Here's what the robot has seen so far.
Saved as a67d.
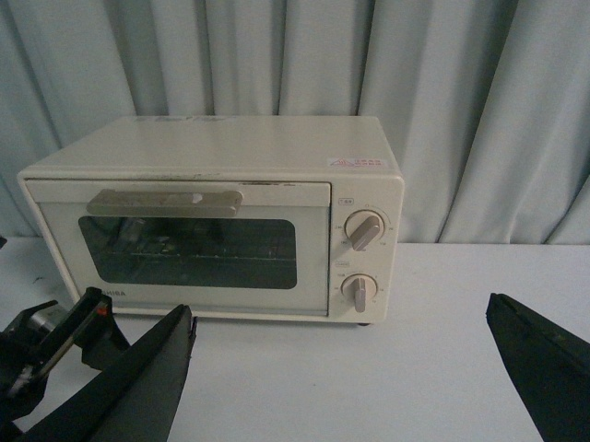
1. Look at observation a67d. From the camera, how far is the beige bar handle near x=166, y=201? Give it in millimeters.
316
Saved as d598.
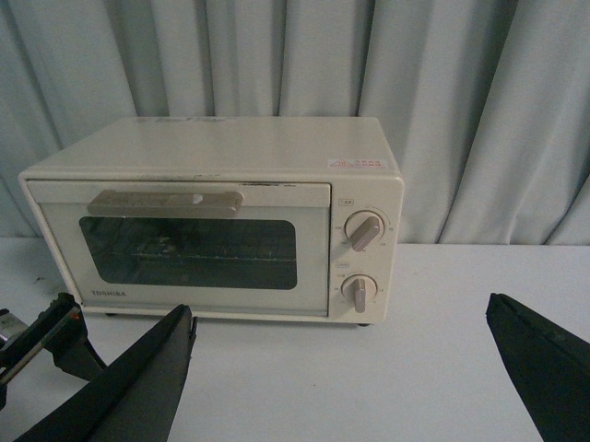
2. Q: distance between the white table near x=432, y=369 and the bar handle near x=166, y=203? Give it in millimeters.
322
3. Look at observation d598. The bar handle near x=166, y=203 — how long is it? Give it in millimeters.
134
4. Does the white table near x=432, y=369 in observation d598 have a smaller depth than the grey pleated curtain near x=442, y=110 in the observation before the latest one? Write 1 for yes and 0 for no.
1
